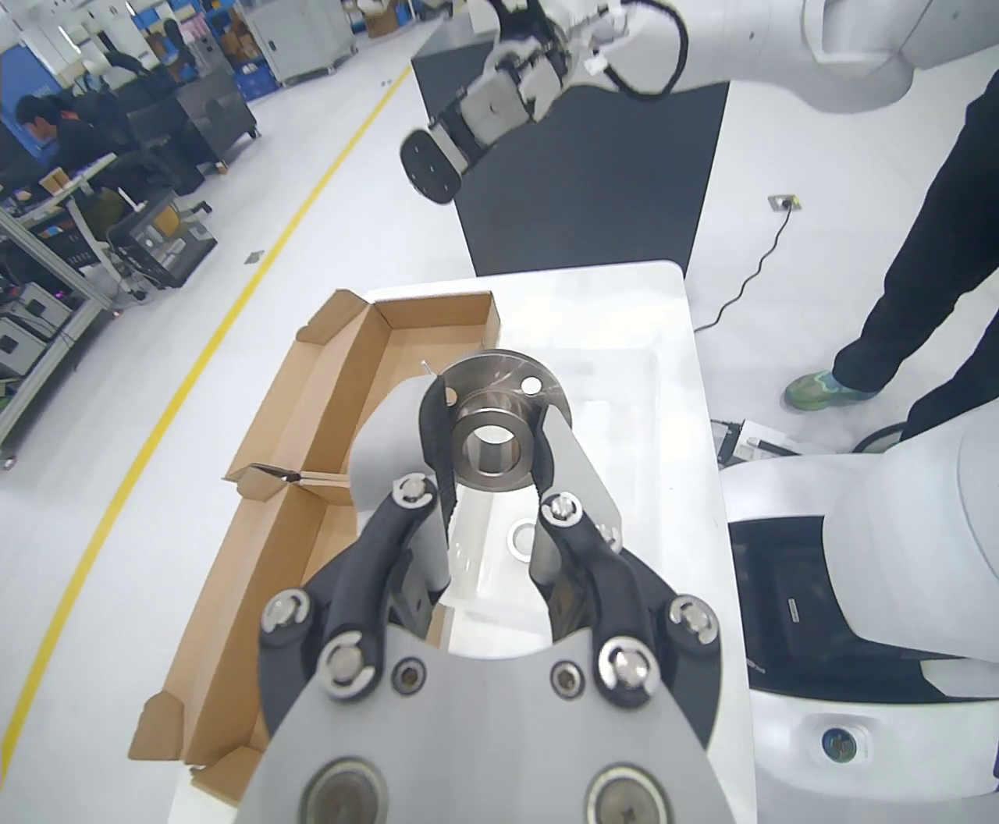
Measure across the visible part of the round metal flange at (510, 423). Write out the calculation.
Physical size ≈ 5.2 cm
Edges: (500, 349), (519, 489)
Size in the image = √((519 - 500)² + (489 - 349)²) = 141 px
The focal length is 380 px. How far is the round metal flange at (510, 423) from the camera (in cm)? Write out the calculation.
Depth = focal length × physical size / size in the image = 380 × 5.2 / 141 = 14.0 cm
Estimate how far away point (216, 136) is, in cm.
333.8
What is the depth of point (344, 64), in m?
4.765
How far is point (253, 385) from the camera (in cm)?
174.1
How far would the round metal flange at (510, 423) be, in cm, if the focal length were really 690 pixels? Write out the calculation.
Depth = focal length × physical size / size in the image = 690 × 5.2 / 141 = 25.4 cm
